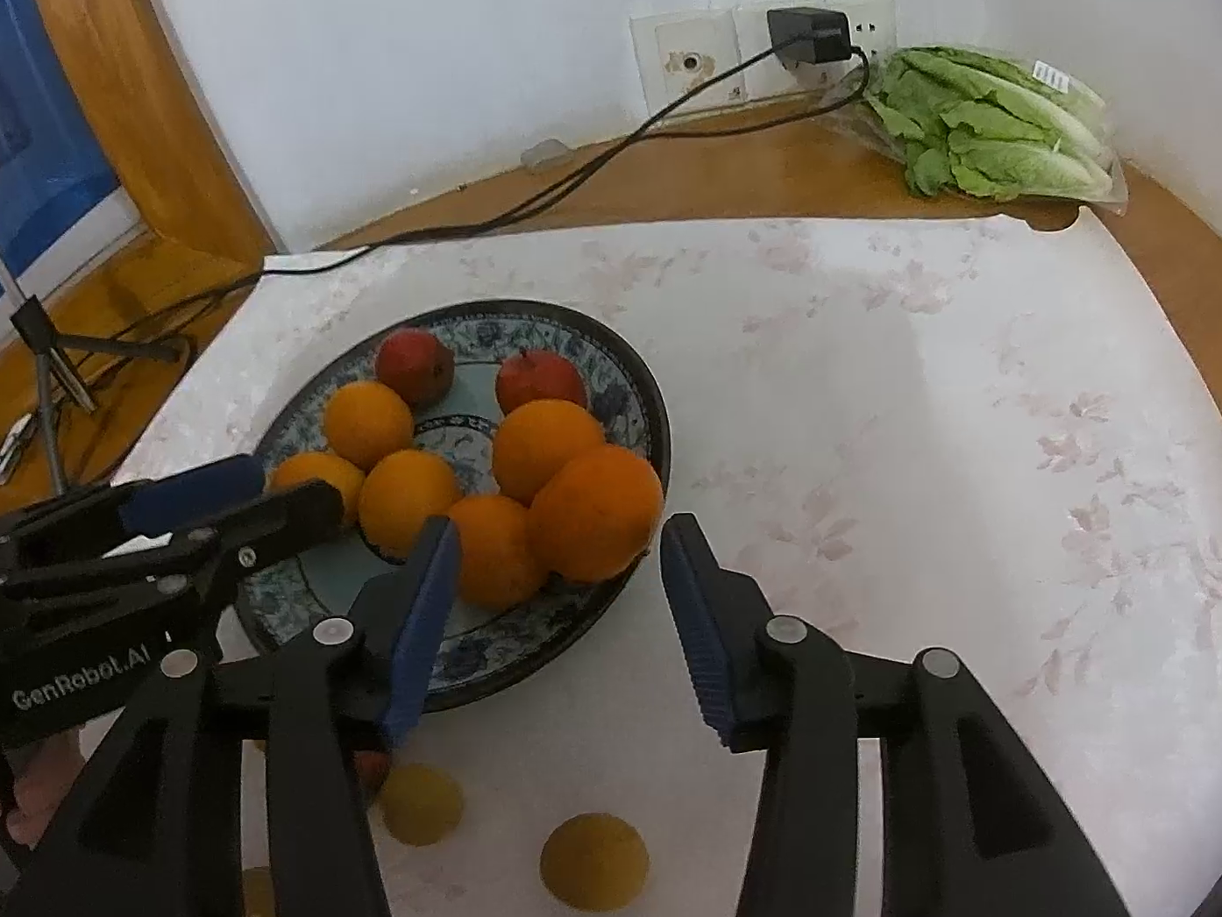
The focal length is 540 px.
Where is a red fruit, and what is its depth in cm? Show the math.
Pixel: (530, 375)
Edge pixels: (495, 383), (581, 377)
Size in the image = √((581 - 495)² + (383 - 377)²) = 86 px
True size ≈ 3.0 cm
Depth = focal length × true size / size in the image = 540 × 3.0 / 86 = 18.8 cm
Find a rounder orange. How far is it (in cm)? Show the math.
Pixel: (541, 435)
Edge pixels: (494, 477), (582, 407)
Size in the image = √((582 - 494)² + (477 - 407)²) = 112 px
True size ≈ 3.3 cm
Depth = focal length × true size / size in the image = 540 × 3.3 / 112 = 15.9 cm
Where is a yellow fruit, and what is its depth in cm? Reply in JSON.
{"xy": [409, 486], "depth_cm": 15.8}
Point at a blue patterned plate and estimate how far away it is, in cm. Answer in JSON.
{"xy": [486, 652], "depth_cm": 14.0}
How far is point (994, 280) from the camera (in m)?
0.19
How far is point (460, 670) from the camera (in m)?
0.14
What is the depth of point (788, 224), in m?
0.26
